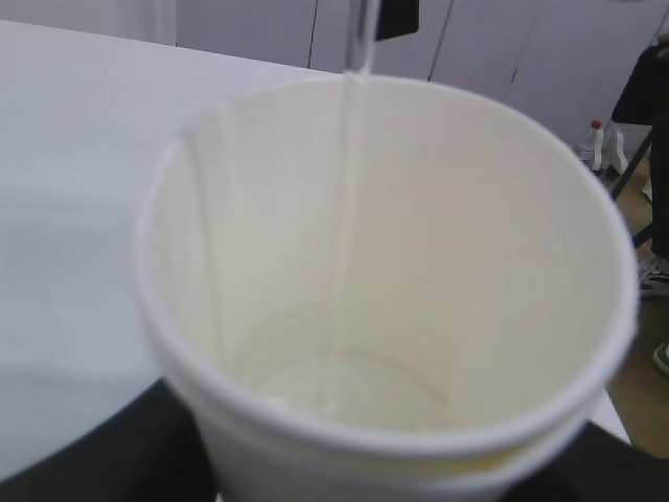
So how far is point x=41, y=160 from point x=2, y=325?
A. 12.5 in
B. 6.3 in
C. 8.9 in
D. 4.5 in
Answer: D
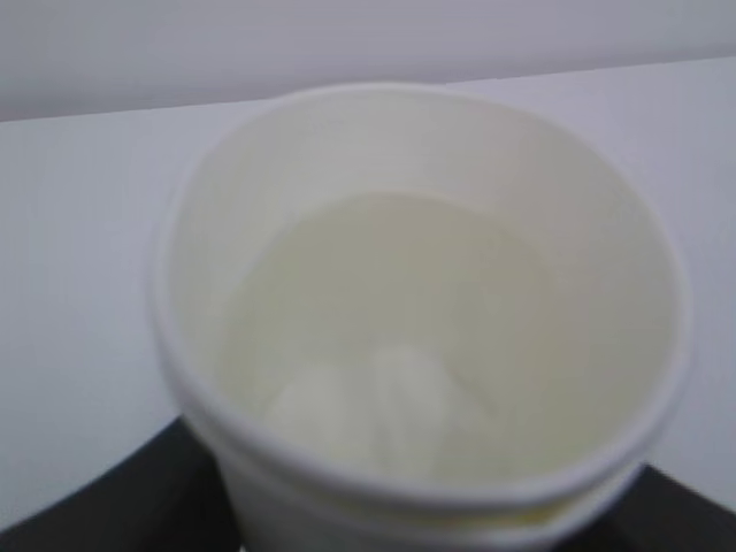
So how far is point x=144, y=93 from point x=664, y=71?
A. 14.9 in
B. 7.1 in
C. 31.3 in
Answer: A
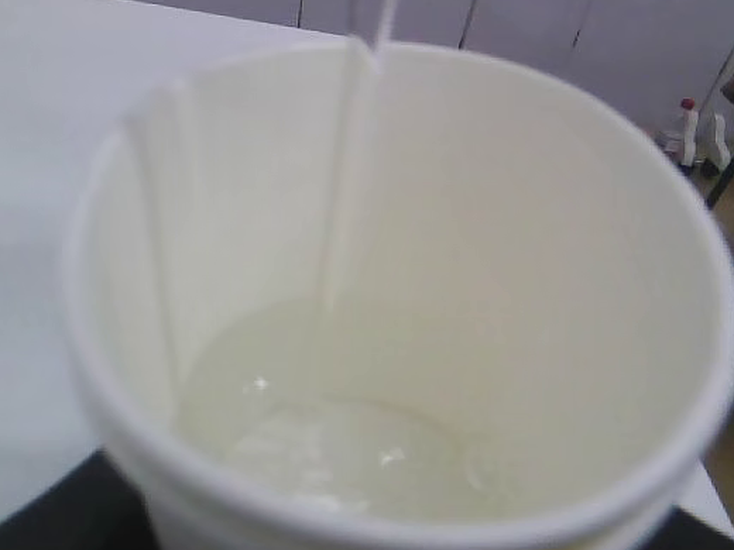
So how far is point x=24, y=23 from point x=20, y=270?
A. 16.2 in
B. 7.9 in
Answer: B
